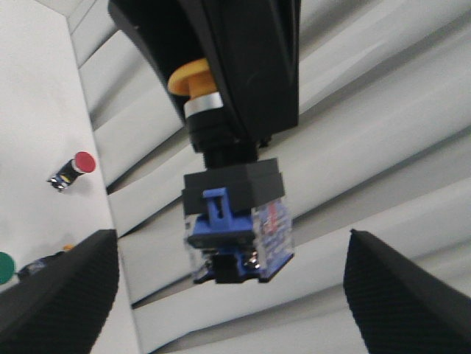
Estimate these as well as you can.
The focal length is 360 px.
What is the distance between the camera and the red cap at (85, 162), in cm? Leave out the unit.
59.3
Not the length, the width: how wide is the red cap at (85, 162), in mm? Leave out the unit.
32
